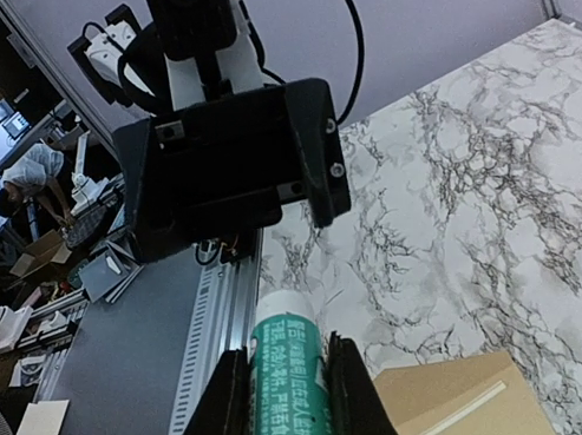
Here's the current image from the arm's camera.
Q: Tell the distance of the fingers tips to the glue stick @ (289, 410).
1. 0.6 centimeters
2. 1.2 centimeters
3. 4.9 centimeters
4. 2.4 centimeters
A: 4
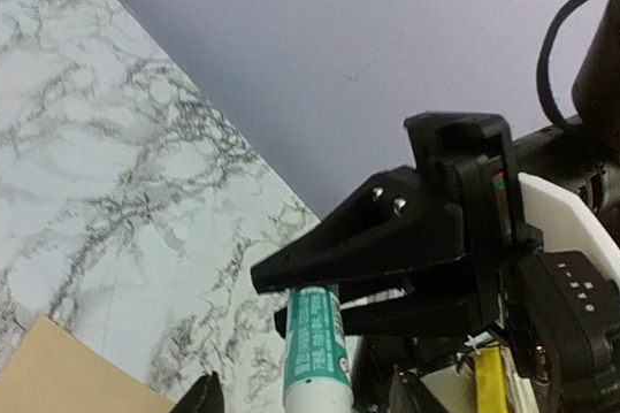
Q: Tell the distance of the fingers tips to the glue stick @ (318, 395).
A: 0.3 centimeters
